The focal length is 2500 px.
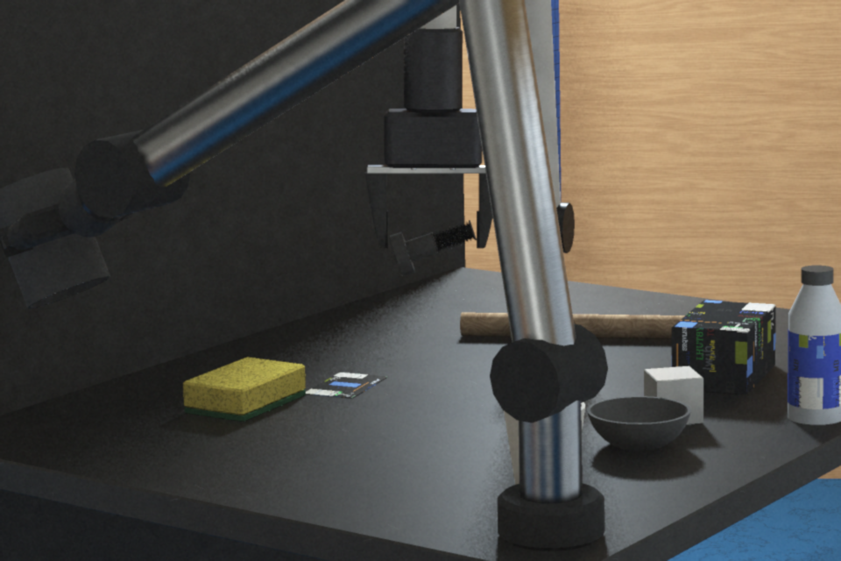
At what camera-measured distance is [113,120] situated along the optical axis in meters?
2.52

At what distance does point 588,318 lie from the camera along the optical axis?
2668 mm

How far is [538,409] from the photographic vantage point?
6.463 ft

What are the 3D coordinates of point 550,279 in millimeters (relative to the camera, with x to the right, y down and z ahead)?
(103, -1, 1970)

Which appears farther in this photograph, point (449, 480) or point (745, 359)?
point (745, 359)

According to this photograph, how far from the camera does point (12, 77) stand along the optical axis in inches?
94.26

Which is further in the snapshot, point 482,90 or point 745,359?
point 745,359

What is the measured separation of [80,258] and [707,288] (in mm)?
2915

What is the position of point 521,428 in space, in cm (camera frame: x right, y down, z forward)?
(8.1, 11.8, 200.1)

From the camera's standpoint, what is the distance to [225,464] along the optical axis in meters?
2.25

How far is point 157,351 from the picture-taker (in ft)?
8.56

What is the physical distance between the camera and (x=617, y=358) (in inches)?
102.07

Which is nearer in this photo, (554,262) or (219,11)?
(554,262)

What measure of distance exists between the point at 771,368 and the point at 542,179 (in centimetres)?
64.4

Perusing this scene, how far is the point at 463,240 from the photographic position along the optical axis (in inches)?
87.28

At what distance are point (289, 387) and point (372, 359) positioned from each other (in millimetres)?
181

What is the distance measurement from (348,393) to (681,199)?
8.622ft
